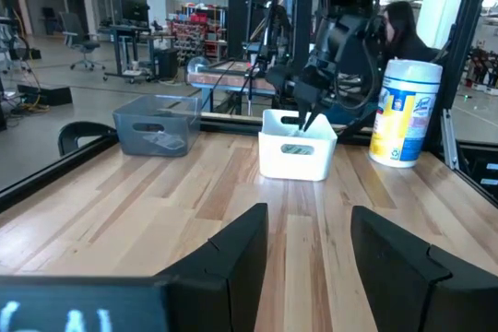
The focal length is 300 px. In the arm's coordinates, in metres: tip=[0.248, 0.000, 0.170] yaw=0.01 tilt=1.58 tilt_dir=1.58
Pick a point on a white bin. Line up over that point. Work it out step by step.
White bin: pixel (296, 158)
Going straight down, the gripper lands: below the picture
Offset right in the picture ~ 0.012 m
Offset up in the picture ~ 0.402 m
Picture right, in the arm's axes = (cos(yaw), sin(yaw)) = (cos(0.01), sin(0.01)) = (1.000, 0.010)
Picture up, in the arm's axes = (-sin(yaw), cos(yaw)) = (-0.010, 1.000)
Move = offset right * picture right + offset up * picture up = 0.012 * (1.000, 0.010) + 0.402 * (-0.010, 1.000) = (0.008, 0.402) m
Target = tip + move = (0.248, 0.000) + (0.008, 0.402) = (0.256, 0.402) m
Distance to move = sqrt(0.008**2 + 0.402**2) = 0.402 m
Lined up before moving (within 0.02 m)? 0.402 >= 0.02, so no
